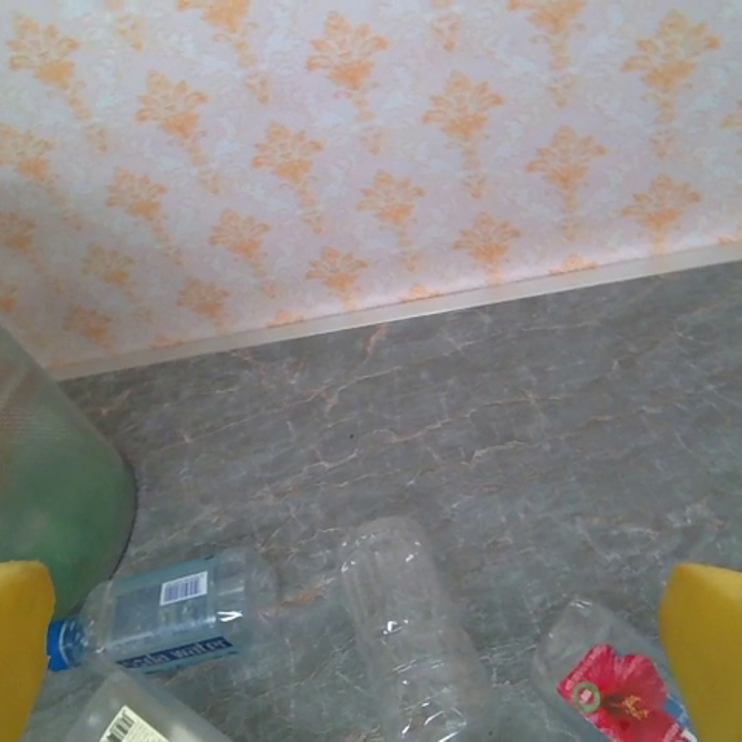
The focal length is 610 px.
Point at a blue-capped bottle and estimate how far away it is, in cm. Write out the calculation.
Pixel: (173, 617)
Edge pixels: (150, 573), (174, 667)
Apparent size = √((174 - 150)² + (667 - 573)²) = 97 px
Physical size ≈ 6.1 cm
Depth = focal length × physical size / apparent size = 610 × 6.1 / 97 = 38.4 cm
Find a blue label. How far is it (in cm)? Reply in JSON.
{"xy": [215, 648], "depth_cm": 37.7}
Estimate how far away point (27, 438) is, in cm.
40.0
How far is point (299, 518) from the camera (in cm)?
45.6
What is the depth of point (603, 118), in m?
0.449
